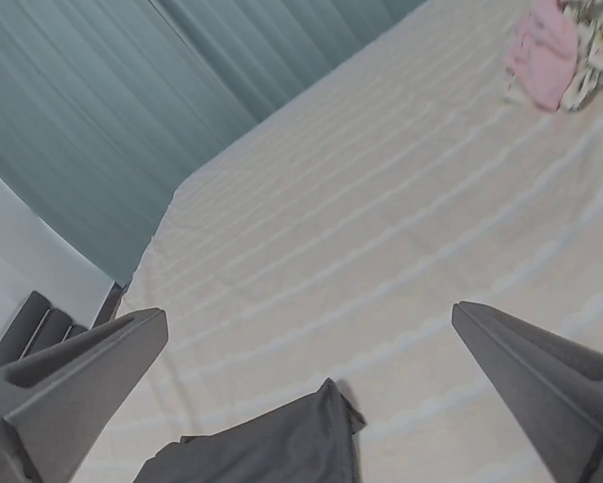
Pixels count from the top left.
**If I'm looking through this camera, how far away is the point at x=267, y=6?**
I'd estimate 121 centimetres.

**Work out how far the point at x=271, y=228 is from the camera's viewpoint.**
About 65 centimetres.

**How far off is the point at x=181, y=102 from whoever took this picture?**
Estimated at 150 centimetres.

**I'd like to know the distance between the point at x=102, y=202 and the point at x=181, y=102.**
Best guess: 93 centimetres.

**Which is the more distant of the point at x=507, y=153 and the point at x=102, y=202?**
The more distant is the point at x=102, y=202.

**Give me the depth of the point at x=42, y=130.**
151 centimetres, roughly.

**Find the distance between the point at x=198, y=123 and the camera.**
About 158 centimetres from the camera.

**Using depth, how far is the point at x=198, y=123 from the point at x=42, y=130?**
I get 104 centimetres.

